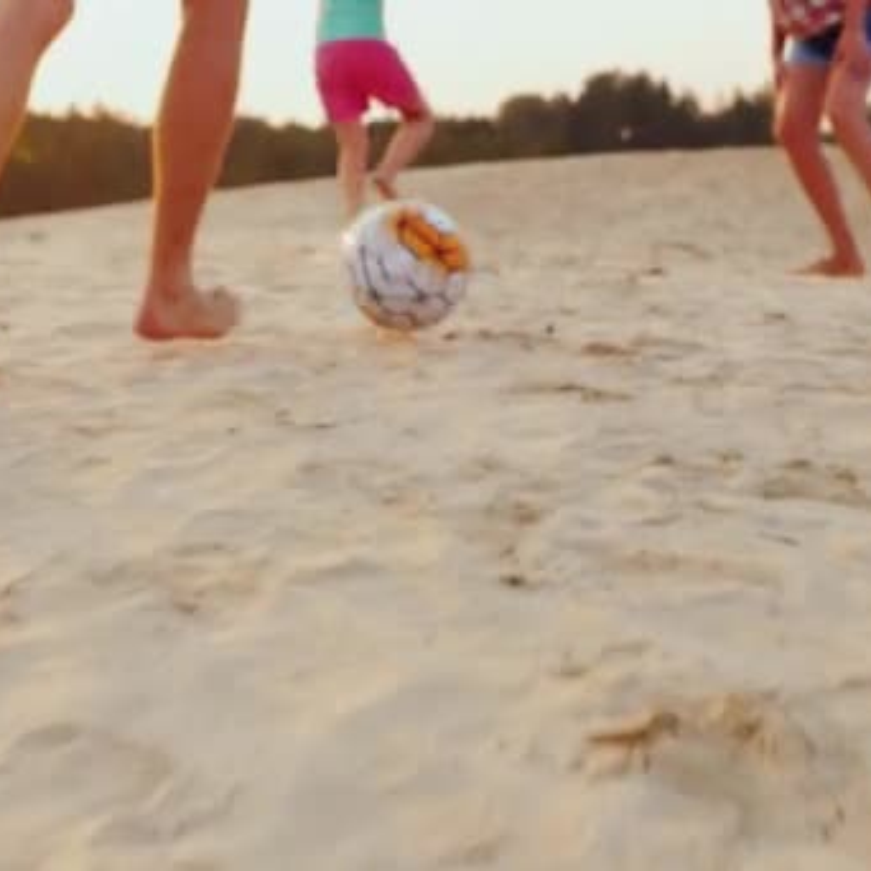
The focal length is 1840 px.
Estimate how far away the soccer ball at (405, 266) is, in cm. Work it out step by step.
Edges: (405, 200), (405, 331)
Physical size ≈ 30.0 cm
Size in pixels = 331 − 200 = 131 px
Distance = focal length × physical size / size in pixels = 1840 × 30.0 / 131 = 421.4 cm
